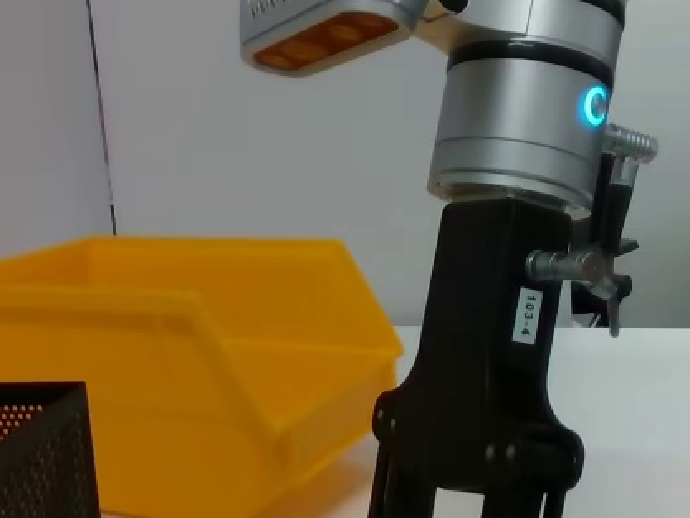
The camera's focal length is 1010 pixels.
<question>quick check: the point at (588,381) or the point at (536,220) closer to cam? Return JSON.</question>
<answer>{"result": "point at (536,220)"}</answer>
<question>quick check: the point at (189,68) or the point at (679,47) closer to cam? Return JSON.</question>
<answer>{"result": "point at (189,68)"}</answer>
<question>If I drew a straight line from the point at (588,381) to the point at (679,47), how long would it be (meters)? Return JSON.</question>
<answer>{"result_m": 2.081}</answer>
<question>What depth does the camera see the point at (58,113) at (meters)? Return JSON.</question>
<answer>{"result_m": 0.824}</answer>
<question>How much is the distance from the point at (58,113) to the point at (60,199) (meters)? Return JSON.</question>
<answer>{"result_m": 0.070}</answer>
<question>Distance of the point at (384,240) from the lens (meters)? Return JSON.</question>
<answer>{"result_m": 0.856}</answer>
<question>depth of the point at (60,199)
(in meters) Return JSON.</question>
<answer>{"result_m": 0.827}</answer>
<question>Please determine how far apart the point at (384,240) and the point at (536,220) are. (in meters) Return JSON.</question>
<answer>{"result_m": 0.527}</answer>
